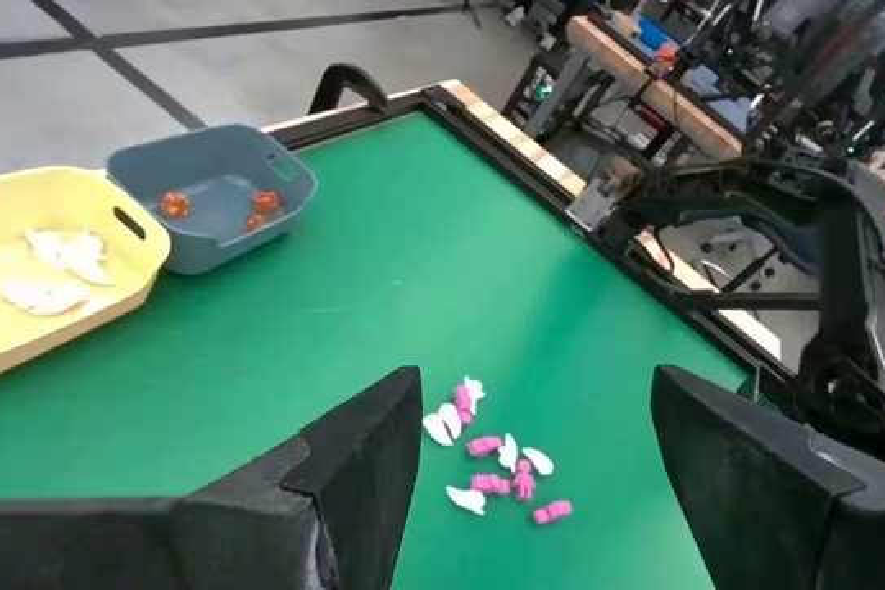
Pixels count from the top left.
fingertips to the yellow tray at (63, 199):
40cm
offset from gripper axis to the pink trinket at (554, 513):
5cm right; 27cm down
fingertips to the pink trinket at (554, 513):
39cm
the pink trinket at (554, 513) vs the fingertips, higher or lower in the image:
lower
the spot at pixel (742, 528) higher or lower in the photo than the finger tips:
lower
